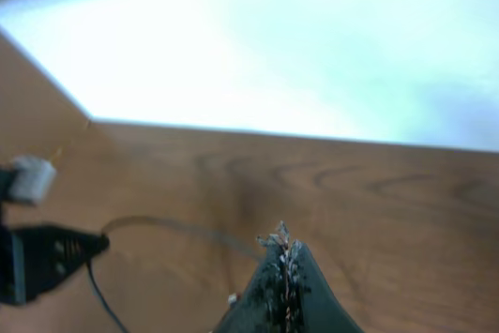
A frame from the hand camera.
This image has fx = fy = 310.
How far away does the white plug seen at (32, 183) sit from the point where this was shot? Depth: 28.4 cm.
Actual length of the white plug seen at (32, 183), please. About 4.3 cm, I think.
